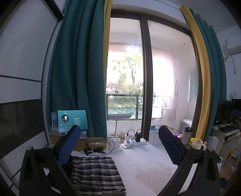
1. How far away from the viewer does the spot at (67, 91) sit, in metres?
It's 0.650 metres away.
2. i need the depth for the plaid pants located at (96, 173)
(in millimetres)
It's 335 millimetres away.
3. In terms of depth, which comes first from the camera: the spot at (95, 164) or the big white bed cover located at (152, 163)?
It looks like the spot at (95, 164) is nearer.
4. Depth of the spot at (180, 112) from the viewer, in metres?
0.851 metres, roughly.
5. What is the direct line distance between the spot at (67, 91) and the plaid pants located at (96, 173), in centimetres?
60.7 centimetres
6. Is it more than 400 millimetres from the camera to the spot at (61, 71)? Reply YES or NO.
YES
